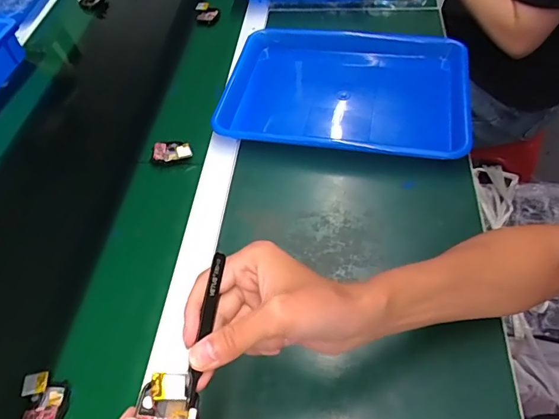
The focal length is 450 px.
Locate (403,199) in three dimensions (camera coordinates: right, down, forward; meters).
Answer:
(0.144, -0.012, 0.526)

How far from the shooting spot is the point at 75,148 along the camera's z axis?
1746 mm

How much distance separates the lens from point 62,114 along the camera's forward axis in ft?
5.594

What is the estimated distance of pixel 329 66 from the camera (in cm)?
69.6

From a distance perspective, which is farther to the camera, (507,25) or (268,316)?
(507,25)

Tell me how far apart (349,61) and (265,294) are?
1.651 feet

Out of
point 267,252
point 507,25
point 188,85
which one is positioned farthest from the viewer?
point 188,85

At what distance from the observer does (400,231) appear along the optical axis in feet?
1.656

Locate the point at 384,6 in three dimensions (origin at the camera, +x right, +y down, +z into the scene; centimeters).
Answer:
(18.1, -35.2, 78.3)

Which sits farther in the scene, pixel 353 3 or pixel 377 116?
pixel 353 3

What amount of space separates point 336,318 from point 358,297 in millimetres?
28

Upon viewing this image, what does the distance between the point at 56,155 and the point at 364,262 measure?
159.1 cm

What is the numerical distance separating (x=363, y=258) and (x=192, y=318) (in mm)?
237

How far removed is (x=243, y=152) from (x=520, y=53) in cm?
51.8

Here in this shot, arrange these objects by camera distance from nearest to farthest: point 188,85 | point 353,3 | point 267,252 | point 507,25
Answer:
point 267,252
point 507,25
point 353,3
point 188,85

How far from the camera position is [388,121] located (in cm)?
61.2

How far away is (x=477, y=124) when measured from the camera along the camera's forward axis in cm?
87.9

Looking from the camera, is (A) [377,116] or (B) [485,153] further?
(B) [485,153]

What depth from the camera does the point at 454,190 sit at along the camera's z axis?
1.709 ft

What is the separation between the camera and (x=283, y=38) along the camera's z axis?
2.329 feet

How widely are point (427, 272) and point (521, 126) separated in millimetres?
659

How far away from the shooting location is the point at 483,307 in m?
0.395

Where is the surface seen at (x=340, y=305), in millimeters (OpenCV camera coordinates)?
(42, 66, 312)
